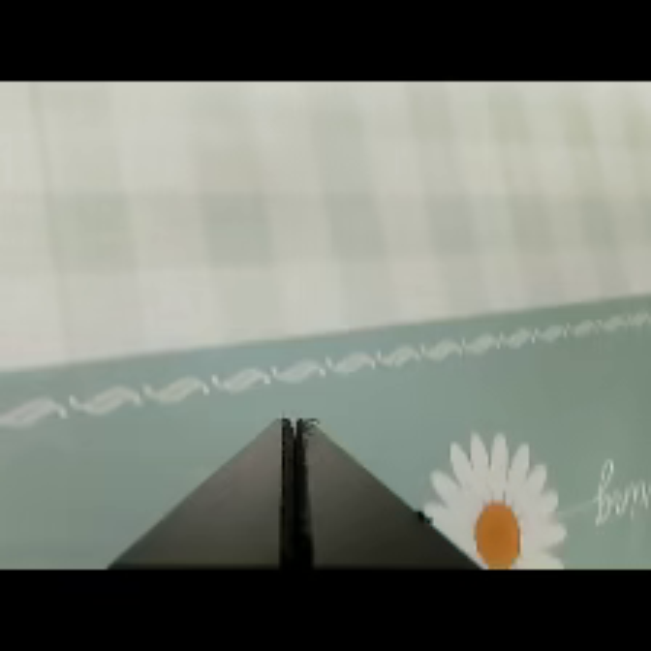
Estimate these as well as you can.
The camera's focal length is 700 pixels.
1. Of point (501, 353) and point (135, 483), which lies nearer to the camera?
Point (135, 483) sits closer.
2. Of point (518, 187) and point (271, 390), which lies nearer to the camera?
Point (271, 390) sits closer.
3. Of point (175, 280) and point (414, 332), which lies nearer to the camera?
Point (175, 280) sits closer.
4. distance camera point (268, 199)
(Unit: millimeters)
About 369mm from the camera.
